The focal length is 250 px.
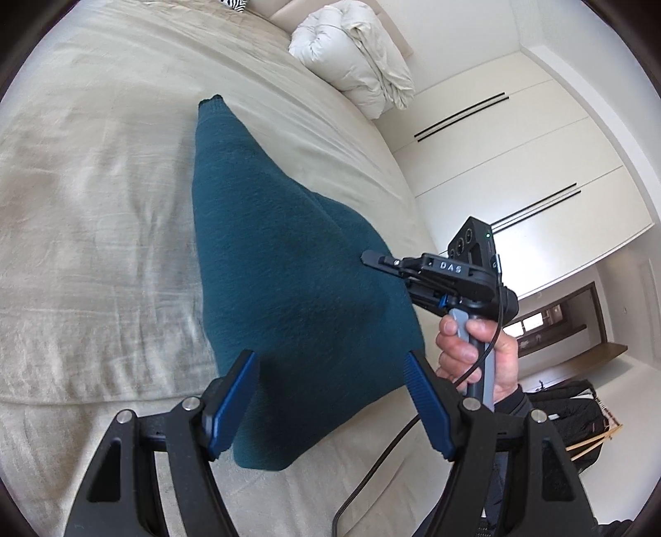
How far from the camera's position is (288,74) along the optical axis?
1.731ft

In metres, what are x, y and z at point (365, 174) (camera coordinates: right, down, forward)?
(0.087, -0.268, 0.574)

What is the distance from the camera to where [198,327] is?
0.443ft

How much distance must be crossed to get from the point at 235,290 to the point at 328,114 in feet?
2.204

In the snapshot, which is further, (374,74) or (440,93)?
(440,93)

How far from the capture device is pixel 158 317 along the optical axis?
11.7 cm

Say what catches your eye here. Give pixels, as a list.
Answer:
- beige bed (103, 207)
- teal garment (289, 289)
- white duvet (355, 54)

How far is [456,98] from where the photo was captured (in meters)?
1.475

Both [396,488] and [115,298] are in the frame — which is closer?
[115,298]

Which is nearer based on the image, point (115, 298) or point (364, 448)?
point (115, 298)

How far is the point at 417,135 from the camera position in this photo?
171.7cm

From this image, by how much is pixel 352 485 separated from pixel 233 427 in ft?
0.558

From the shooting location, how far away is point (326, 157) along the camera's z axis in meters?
0.431

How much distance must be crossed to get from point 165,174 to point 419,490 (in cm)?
45.3

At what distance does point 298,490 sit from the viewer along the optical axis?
0.128 meters

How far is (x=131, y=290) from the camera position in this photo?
0.355 ft

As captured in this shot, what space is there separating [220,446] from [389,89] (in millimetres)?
1376

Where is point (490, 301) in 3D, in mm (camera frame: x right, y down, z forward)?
(151, 17, 202)
